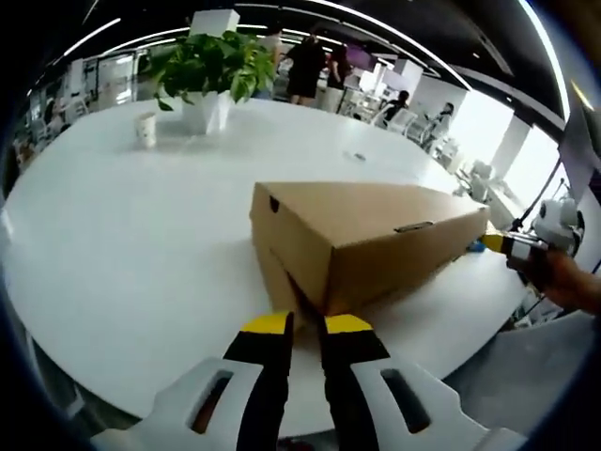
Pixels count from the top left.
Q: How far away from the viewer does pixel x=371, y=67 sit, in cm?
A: 245.2 centimeters
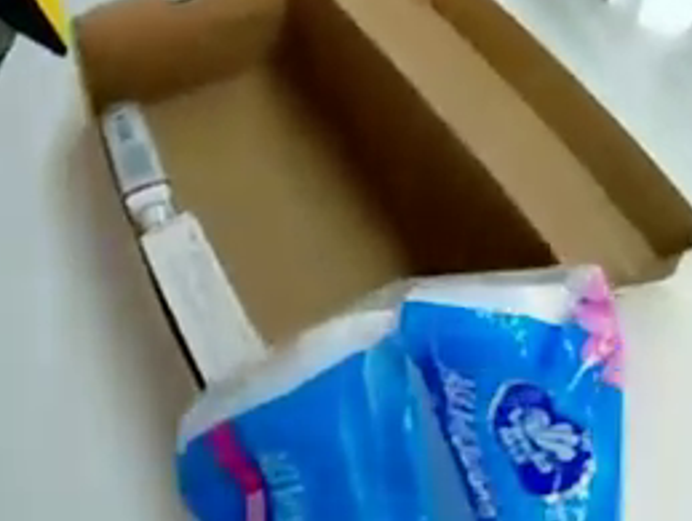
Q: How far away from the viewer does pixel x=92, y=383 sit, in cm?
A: 26.7 centimeters
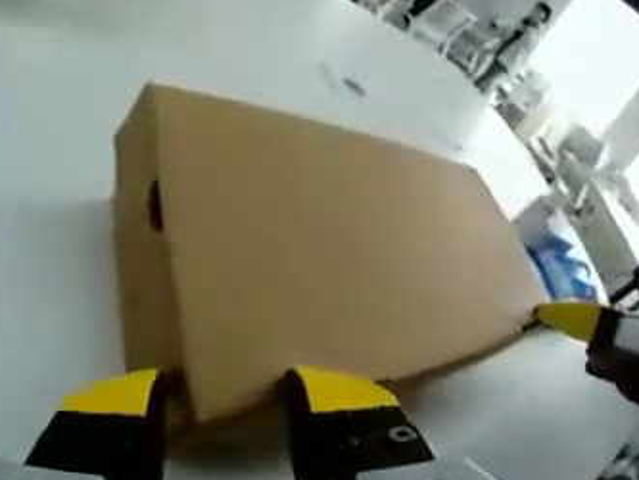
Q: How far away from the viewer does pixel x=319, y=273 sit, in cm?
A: 15.9 centimeters
